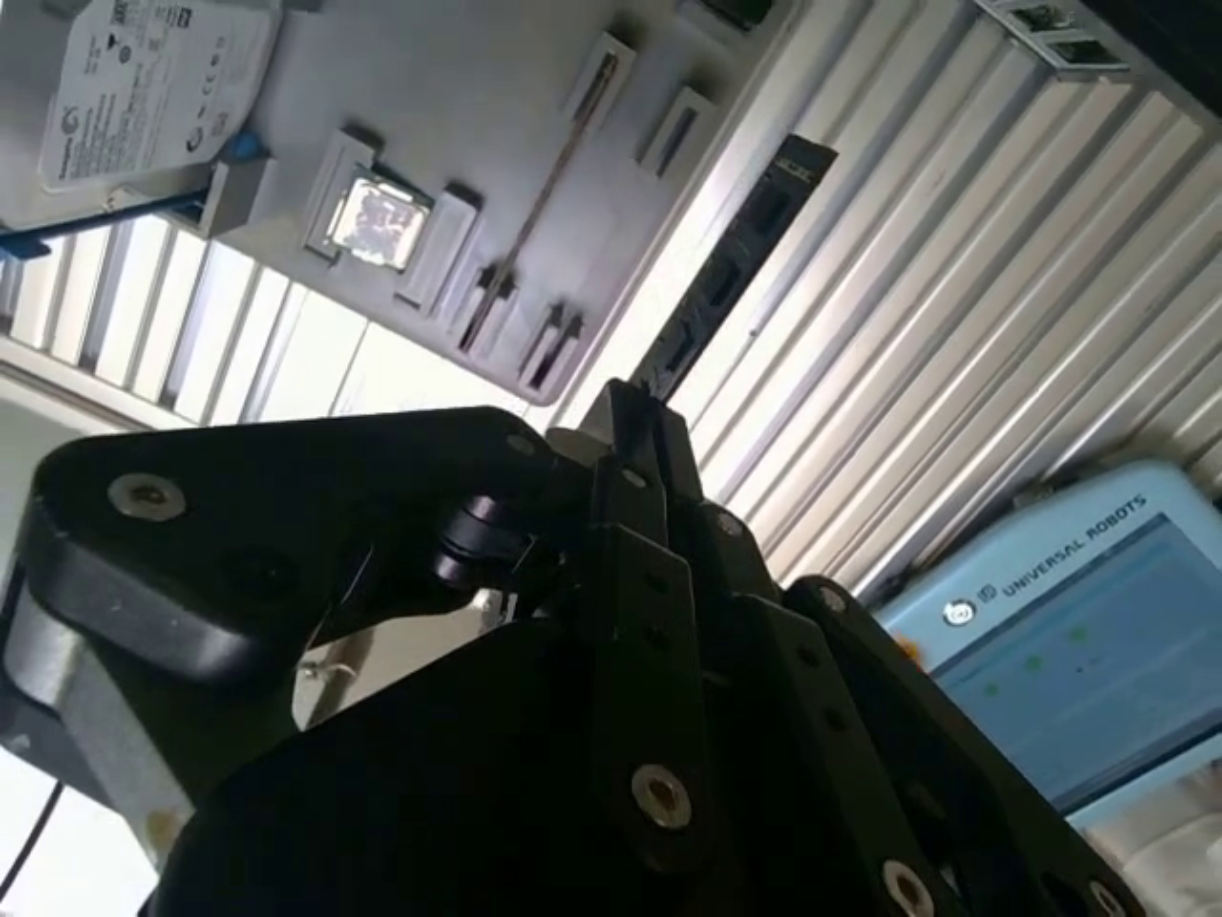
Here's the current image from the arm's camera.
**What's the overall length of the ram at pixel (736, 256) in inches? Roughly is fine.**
Around 2 inches.

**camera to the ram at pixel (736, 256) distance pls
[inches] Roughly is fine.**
Around 6 inches.

